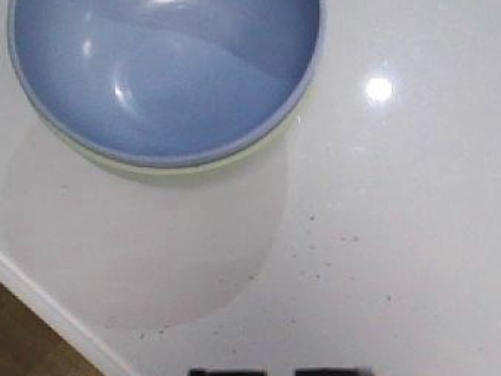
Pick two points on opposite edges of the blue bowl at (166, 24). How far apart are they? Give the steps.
Actual size ≈ 13.1 cm
Opposite edges: (9, 30), (319, 30)
Size in the image = 319 - 9 = 310 px
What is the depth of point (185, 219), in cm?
35.4
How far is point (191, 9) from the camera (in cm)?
36.7
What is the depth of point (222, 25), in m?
0.37
